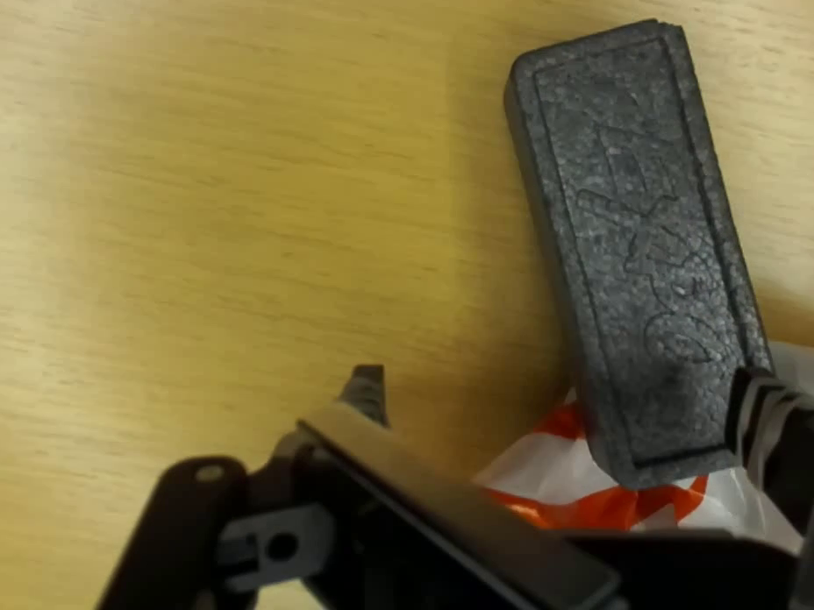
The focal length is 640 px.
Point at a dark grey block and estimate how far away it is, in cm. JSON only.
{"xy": [638, 234], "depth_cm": 17.1}
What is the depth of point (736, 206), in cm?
21.9
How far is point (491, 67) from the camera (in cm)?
20.6
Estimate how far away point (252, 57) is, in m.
0.205
